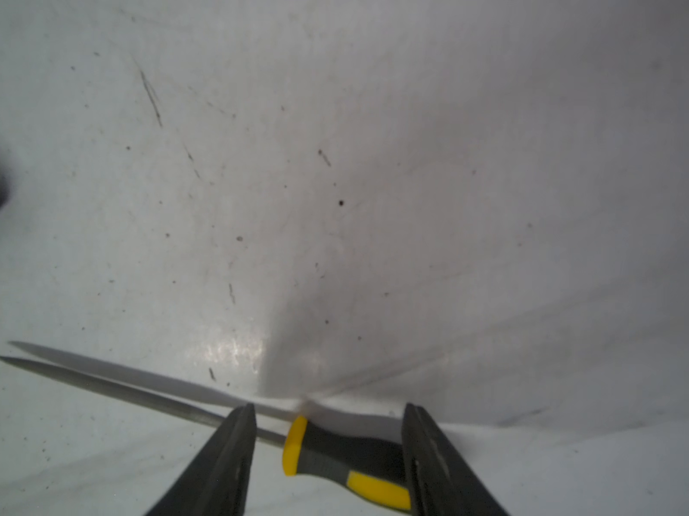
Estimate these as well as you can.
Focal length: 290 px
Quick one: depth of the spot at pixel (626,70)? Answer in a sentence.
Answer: The estimated depth of the spot at pixel (626,70) from the camera is 85 millimetres.
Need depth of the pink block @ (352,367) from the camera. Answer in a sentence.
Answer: I can't spot any pink block.
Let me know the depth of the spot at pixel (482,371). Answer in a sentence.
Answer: The picture puts the spot at pixel (482,371) at a depth of 109 millimetres.
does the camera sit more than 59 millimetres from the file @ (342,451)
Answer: Yes
